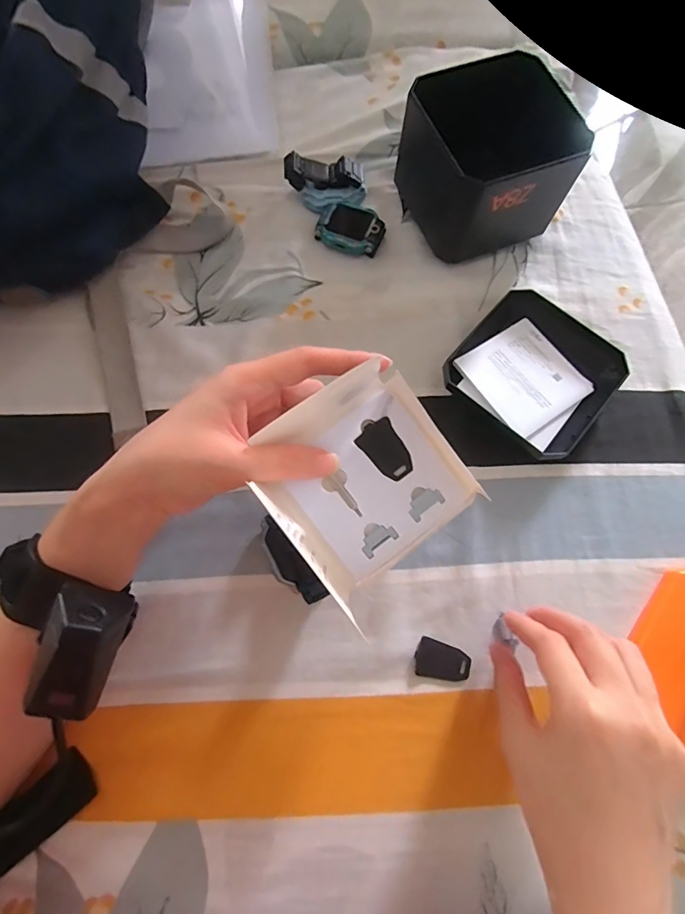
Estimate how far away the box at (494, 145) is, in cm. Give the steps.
Endpoints: (493, 56), (493, 254)
True size ≈ 15.2 cm
Apparent size = 254 − 56 = 198 px
Focal length ≈ 450 px
Distance from the camera = focal length × true size ÷ apparent size = 450 × 15.2 ÷ 198 = 34.5 cm
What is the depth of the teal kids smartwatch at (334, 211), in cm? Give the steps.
Endpoints: (295, 151), (348, 255)
True size ≈ 9.6 cm
Apparent size = √((348 − 295)² + (255 − 151)²) = 117 px
Distance from the camera = focal length × true size ÷ apparent size = 450 × 9.6 ÷ 117 = 36.9 cm
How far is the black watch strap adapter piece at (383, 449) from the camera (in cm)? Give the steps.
Endpoints: (365, 422), (400, 480)
True size ≈ 3.8 cm
Apparent size = √((400 − 365)² + (480 − 422)²) = 68 px
Distance from the camera = focal length × true size ÷ apparent size = 450 × 3.8 ÷ 68 = 25.1 cm
